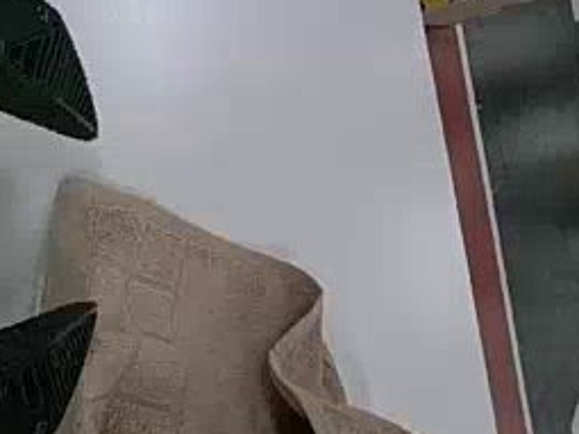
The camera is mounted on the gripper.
For this image, determine the depth of the spot at pixel (x=78, y=176). Tell me briefly.
=> Roughly 9.4in.
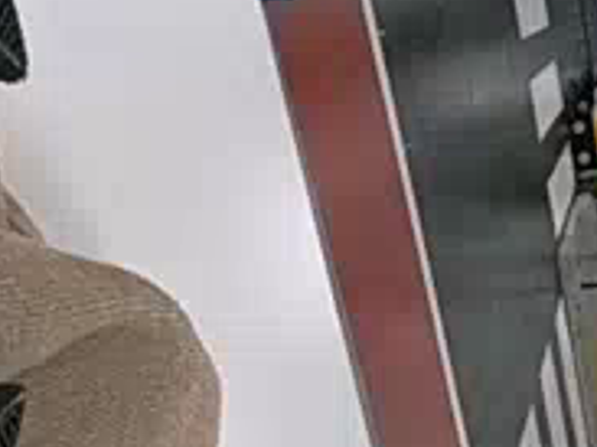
For this image, determine the depth of the spot at pixel (x=340, y=112). Tell me briefly.
=> Roughly 103.1in.
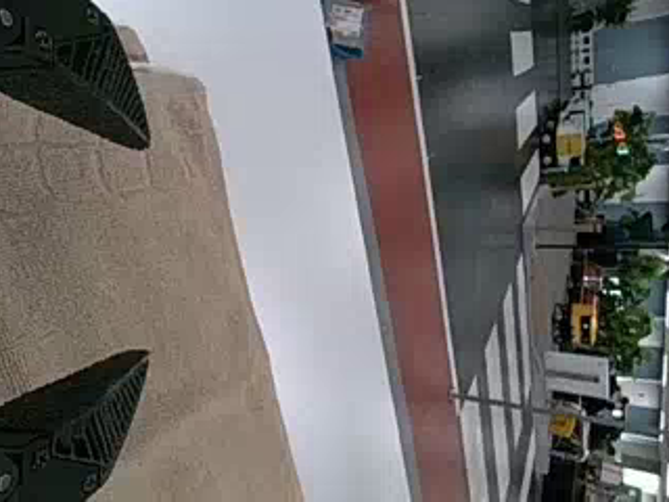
For this image, determine the depth of the spot at pixel (x=245, y=272). Tell me briefly.
=> Roughly 14.5in.
